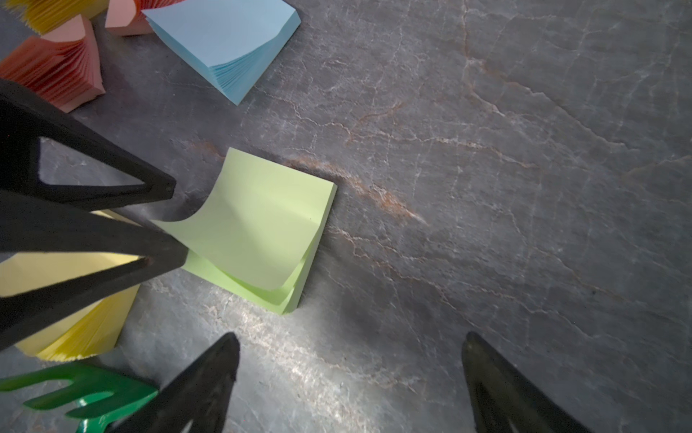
Would you say the point at 621,250 lies more than 20 centimetres from where the camera is? Answer: No.
How far away does the point at 172,190 sit from the point where this was shot (centimeters)? Answer: 16.3 centimetres.
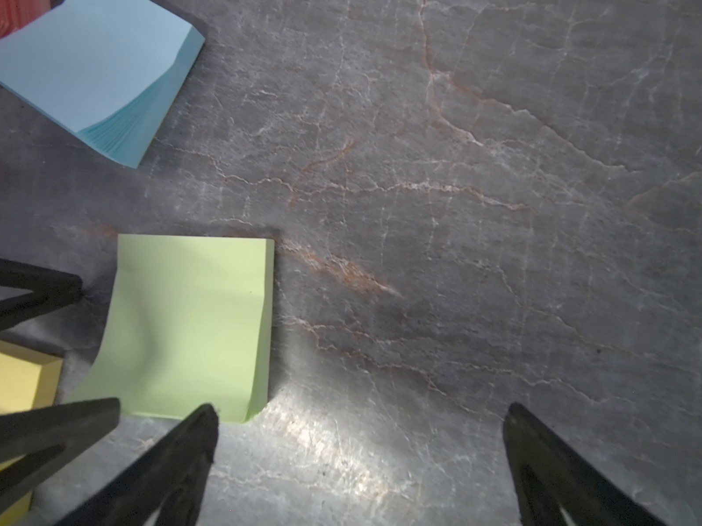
Would you say the point at 519,125 lies more than 6 centimetres from where the camera is? Answer: Yes.
How far away does the point at 247,35 sit from the point where this was shot (centimeters)? Answer: 15.7 centimetres.
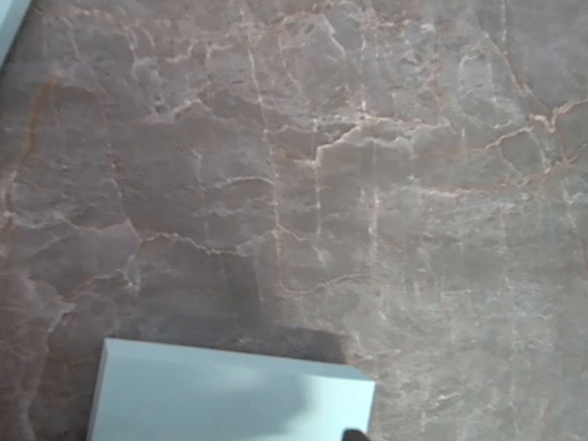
Would you say the point at 481,344 lies more than 10 centimetres from where the camera is? Answer: Yes.
How far away does the point at 551,358 sit from the point where this was shot (centimeters)? Answer: 18.1 centimetres.
